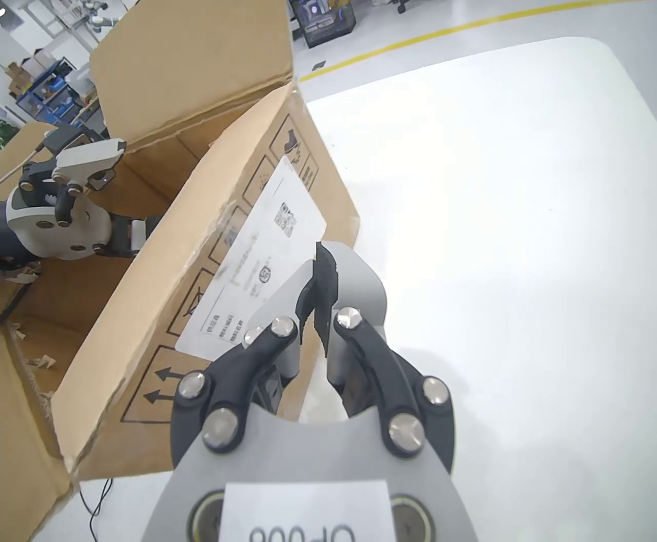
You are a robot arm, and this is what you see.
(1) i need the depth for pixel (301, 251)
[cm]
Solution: 18.7 cm
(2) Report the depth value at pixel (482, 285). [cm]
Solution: 19.7 cm
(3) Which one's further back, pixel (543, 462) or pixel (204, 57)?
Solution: pixel (204, 57)
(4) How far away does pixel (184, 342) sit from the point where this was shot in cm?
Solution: 11.7 cm
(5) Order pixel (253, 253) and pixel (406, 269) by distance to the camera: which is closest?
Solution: pixel (253, 253)
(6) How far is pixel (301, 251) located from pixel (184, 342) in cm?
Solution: 9.8 cm
